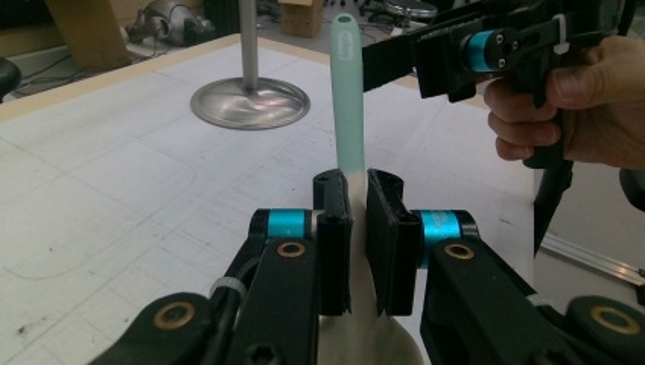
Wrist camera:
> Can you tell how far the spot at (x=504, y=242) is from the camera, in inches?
10
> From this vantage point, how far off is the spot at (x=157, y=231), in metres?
0.24
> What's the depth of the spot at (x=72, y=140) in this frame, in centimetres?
32
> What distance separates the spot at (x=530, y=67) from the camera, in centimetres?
18
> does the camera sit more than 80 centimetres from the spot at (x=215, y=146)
Nope
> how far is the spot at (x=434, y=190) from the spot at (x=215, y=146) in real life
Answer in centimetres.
22
